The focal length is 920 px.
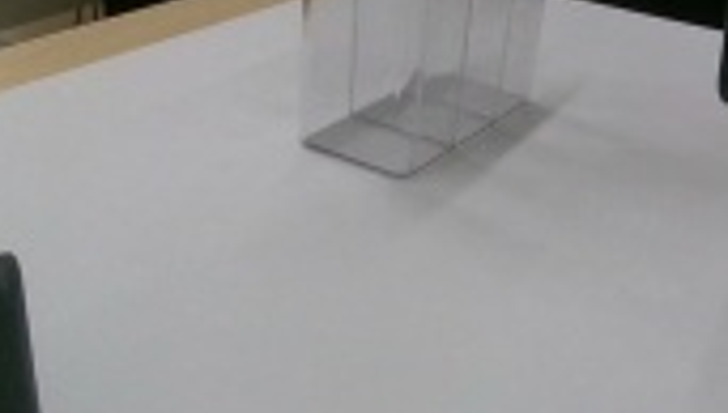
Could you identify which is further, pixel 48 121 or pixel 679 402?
pixel 48 121

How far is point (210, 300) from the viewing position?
0.308 metres

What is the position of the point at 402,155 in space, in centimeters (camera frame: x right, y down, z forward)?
(1.6, -2.1, 38.8)

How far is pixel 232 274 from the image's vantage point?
32.2cm

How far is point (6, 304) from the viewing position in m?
0.083

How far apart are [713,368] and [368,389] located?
11.2 cm

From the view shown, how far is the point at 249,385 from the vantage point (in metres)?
0.271

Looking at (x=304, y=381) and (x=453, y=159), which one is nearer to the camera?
(x=304, y=381)

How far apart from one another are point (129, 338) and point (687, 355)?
17.8cm

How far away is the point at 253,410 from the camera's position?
261mm

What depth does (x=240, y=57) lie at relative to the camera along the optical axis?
513 mm

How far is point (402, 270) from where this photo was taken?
1.085 ft

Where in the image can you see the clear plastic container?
(419, 31)

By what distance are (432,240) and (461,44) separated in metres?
0.093

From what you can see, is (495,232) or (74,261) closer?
(74,261)

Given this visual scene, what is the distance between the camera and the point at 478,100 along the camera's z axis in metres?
0.427

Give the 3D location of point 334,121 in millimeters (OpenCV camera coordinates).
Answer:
(-12, -37, 400)

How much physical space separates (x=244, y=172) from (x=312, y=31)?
65mm
